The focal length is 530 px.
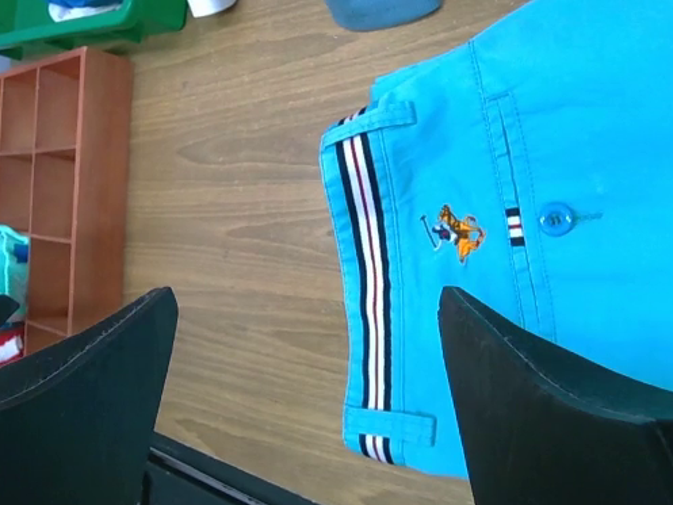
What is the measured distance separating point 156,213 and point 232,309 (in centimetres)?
12.8

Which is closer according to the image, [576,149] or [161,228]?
[576,149]

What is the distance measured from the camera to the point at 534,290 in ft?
0.848

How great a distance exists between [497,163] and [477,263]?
5.2cm

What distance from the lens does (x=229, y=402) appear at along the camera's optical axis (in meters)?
0.418

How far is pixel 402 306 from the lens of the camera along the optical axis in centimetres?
28.9

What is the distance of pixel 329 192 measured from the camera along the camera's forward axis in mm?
296

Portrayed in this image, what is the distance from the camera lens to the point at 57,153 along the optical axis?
510 mm

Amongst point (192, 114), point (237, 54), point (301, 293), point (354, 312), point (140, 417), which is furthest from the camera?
point (192, 114)

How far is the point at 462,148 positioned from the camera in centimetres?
27.6

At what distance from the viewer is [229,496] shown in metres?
0.422

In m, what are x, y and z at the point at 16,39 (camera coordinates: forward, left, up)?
(0.504, 0.315, 0.209)

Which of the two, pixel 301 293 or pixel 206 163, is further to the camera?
pixel 206 163

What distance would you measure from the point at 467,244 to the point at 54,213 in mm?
434

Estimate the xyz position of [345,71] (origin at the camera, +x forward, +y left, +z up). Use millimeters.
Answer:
(354, -6, 123)

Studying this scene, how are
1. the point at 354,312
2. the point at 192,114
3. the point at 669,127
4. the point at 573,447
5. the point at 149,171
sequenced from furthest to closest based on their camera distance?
the point at 149,171
the point at 192,114
the point at 354,312
the point at 669,127
the point at 573,447

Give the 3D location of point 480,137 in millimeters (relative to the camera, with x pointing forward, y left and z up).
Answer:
(270, -73, 59)

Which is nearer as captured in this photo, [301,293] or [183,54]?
[301,293]

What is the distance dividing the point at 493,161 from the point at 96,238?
36.9cm

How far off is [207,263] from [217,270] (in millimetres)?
13

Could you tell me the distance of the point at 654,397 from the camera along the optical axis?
0.073 metres

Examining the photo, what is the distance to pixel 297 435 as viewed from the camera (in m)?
0.378

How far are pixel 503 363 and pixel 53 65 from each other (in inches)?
21.24
